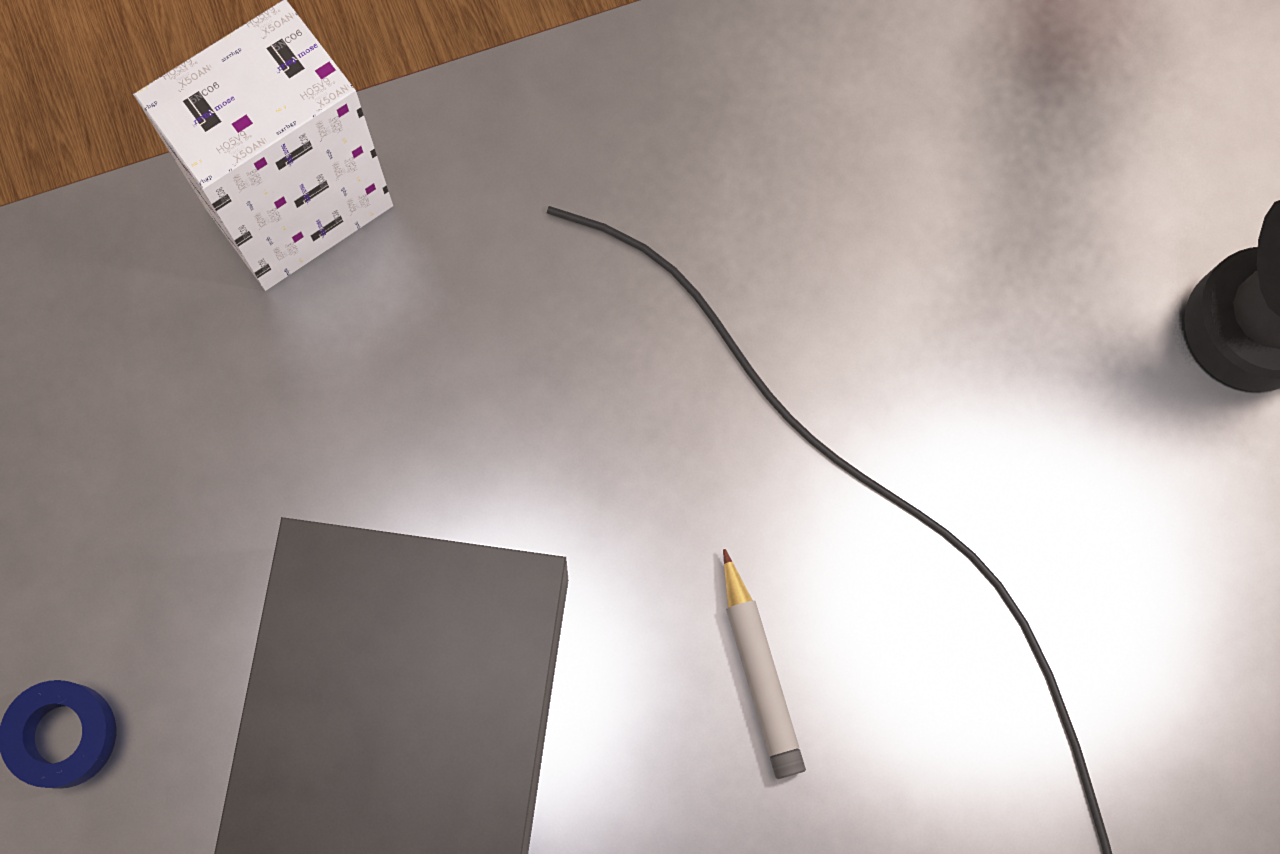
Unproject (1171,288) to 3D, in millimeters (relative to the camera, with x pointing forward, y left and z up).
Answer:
(931, -325, 85)

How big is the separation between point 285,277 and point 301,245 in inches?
1.24

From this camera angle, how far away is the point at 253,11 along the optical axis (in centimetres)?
186.4

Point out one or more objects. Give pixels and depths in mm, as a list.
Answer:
- box (271, 142): 773 mm

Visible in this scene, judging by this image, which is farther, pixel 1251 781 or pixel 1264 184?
pixel 1264 184

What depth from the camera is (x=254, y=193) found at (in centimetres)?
80.4

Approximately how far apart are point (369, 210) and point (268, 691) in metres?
0.299

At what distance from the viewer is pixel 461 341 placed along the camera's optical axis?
2.983ft

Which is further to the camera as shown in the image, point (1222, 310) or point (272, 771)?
point (1222, 310)

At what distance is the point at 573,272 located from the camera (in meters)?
0.922

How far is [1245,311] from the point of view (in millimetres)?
877

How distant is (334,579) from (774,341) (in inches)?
11.81

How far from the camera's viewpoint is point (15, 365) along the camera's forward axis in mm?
898

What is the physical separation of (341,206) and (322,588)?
232mm

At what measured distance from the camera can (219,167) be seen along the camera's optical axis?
2.523 ft

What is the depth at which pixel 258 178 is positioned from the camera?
31.25 inches

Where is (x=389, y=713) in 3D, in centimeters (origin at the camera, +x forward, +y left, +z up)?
(77.2, 12.7, -14.5)
